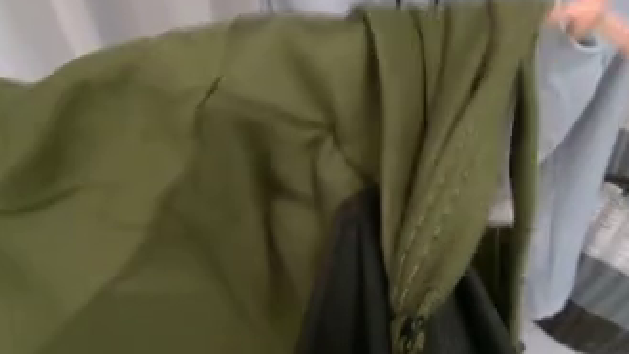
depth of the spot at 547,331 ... 1232 millimetres.
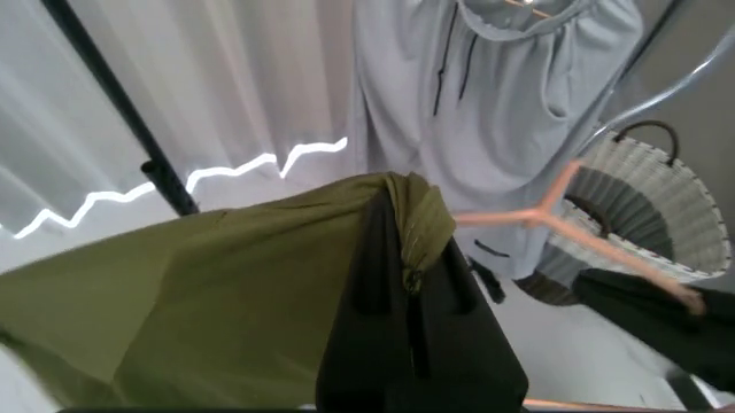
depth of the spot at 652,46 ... 1459 millimetres.
